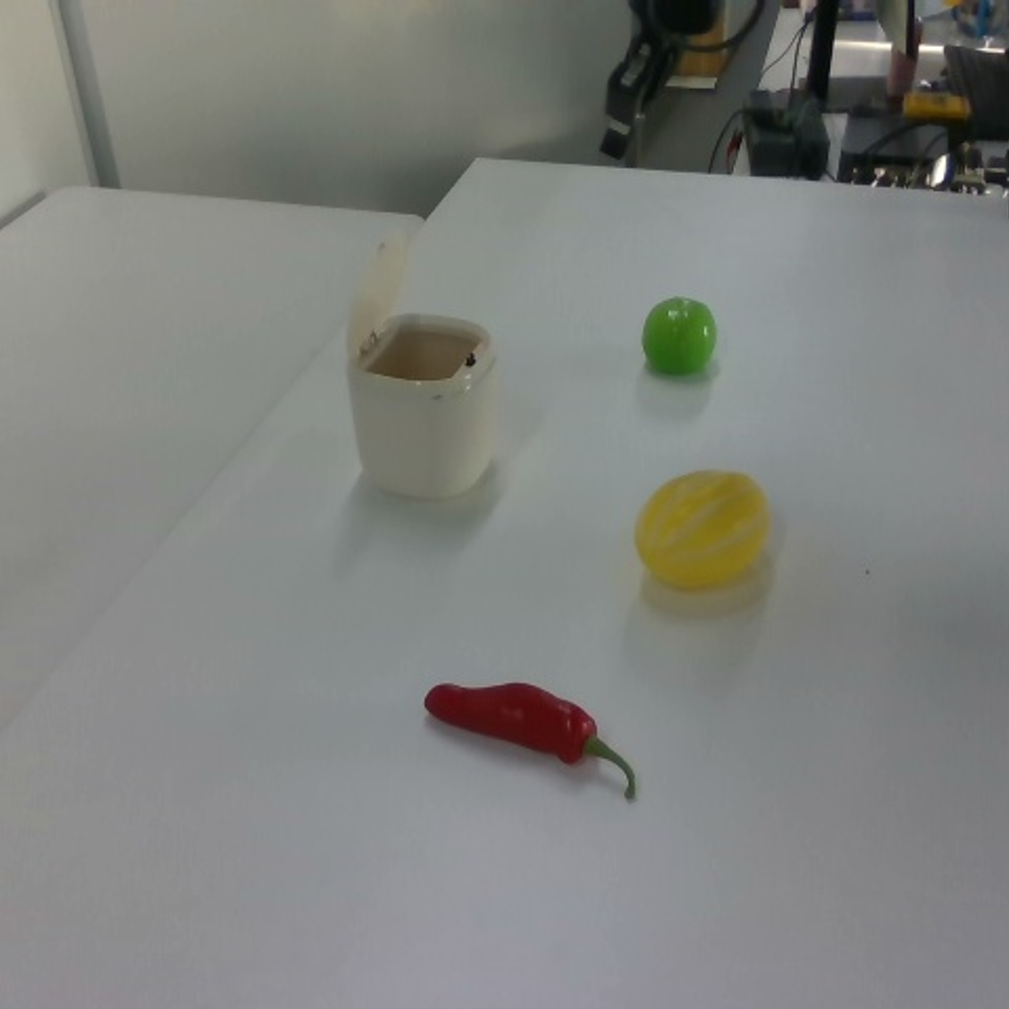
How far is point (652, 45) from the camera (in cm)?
100.5
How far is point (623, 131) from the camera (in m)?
1.08
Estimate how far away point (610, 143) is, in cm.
109.6
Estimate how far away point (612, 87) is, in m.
1.02
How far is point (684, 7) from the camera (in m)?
0.98
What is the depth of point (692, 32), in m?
1.00
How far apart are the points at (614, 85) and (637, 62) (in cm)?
2.5
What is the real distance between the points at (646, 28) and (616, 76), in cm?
4.2
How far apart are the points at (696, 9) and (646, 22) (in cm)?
3.9
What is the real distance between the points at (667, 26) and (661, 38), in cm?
1.1
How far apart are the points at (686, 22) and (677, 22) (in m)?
0.006
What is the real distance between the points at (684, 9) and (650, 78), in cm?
6.7
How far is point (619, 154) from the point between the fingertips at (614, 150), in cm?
1.0
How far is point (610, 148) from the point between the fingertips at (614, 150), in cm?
1.5
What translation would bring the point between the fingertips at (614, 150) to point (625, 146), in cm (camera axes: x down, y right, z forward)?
0.1, 0.6, -1.5
